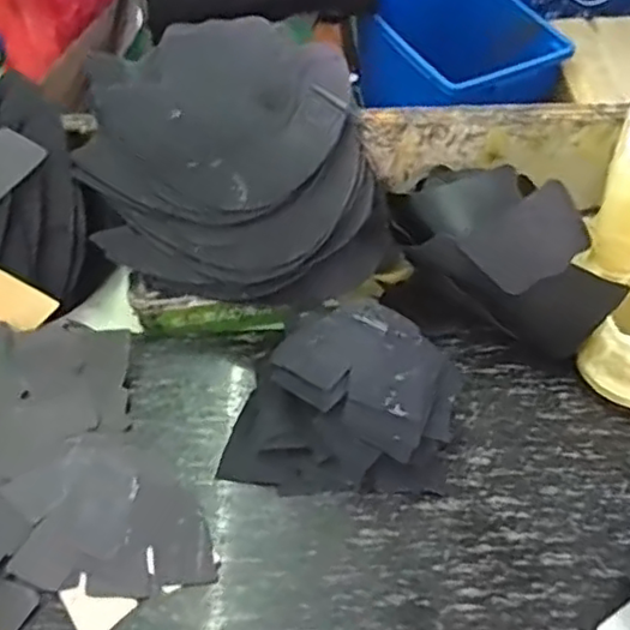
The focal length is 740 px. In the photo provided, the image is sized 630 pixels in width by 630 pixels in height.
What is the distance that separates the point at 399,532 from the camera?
1.436ft

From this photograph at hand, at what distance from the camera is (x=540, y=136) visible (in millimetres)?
571

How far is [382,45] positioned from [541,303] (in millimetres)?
955

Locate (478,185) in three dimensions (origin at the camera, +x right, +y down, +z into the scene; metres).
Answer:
(0.112, -0.088, 0.509)

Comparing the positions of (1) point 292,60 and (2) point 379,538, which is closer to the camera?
(2) point 379,538

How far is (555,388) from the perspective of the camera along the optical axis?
19.56 inches

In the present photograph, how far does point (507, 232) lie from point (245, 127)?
19.3 centimetres

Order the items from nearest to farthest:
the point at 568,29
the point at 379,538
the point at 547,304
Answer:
the point at 379,538
the point at 547,304
the point at 568,29

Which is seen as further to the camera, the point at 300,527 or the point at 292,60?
the point at 292,60

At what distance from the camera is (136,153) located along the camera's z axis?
53.4 centimetres

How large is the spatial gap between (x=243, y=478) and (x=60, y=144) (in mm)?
272

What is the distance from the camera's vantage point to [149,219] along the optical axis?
533 mm

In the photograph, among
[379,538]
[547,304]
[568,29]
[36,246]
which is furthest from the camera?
[568,29]

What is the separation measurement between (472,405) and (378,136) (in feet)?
0.723

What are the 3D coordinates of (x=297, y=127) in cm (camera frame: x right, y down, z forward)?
(-1.1, -12.7, 52.0)

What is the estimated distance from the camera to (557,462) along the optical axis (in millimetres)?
461

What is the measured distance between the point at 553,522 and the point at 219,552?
7.95 inches

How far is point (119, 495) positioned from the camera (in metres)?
0.451

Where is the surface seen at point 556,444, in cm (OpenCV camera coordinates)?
(15.7, 8.4, 47.0)

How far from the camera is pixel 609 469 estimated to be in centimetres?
45.6

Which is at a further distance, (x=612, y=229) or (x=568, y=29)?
(x=568, y=29)

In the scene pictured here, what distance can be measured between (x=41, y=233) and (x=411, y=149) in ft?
0.923

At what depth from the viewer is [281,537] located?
0.442 metres
